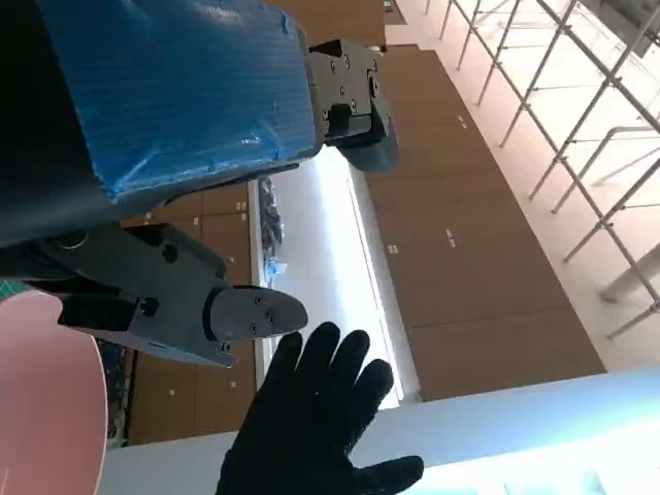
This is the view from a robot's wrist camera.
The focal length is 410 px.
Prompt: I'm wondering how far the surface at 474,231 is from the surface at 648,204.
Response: 1.20 metres.

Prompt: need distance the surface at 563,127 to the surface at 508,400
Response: 2.57 metres.

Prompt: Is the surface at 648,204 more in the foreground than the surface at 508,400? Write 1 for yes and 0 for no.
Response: 0

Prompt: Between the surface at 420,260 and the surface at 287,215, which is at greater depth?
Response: The surface at 287,215.

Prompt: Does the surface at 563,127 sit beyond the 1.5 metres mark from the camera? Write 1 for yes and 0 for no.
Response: 1

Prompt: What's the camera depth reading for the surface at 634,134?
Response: 2.57 metres.

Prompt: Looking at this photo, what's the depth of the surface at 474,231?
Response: 2.09 metres.

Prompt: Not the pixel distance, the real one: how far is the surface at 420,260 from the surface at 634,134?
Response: 1.80 metres.

